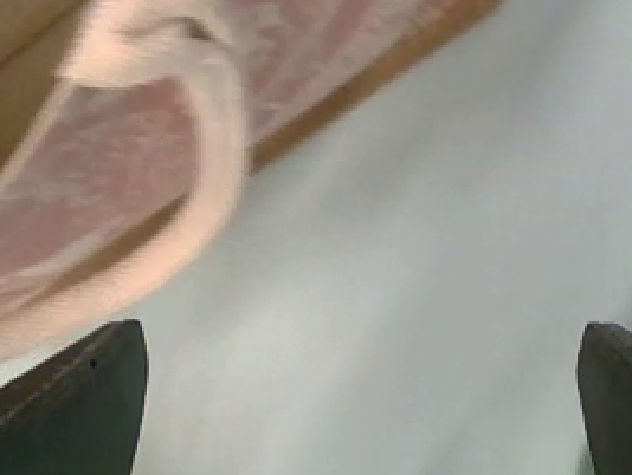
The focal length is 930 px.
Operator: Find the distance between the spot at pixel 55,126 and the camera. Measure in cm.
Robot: 19.8 centimetres
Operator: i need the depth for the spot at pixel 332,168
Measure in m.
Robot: 0.433 metres
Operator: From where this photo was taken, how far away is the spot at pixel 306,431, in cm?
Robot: 42.6 centimetres
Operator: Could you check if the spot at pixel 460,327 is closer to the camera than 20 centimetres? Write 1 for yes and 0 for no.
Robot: 0
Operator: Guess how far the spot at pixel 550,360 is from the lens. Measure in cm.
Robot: 39.3 centimetres
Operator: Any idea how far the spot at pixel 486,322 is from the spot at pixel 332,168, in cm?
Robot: 10.1 centimetres
